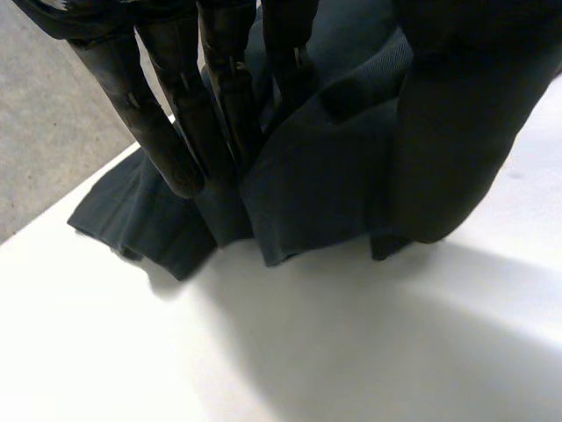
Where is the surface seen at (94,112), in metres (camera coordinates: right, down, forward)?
(-0.297, -0.160, 0.542)

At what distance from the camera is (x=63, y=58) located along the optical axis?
504mm

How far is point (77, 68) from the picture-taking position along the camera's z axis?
0.52 m

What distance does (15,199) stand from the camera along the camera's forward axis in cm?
50.7

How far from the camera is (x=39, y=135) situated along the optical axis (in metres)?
0.51

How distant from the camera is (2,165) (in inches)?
19.29

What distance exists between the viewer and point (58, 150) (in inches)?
20.67

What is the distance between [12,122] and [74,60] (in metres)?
0.13

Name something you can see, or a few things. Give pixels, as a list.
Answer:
- cloth (325, 176)

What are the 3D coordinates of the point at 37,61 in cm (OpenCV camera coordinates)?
(-34.9, -21.7, 48.8)

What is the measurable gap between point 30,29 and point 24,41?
0.02 meters

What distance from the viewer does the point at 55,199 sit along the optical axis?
536 mm

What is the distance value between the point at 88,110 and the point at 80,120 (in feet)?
0.06

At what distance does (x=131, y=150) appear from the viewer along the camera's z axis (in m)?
0.57
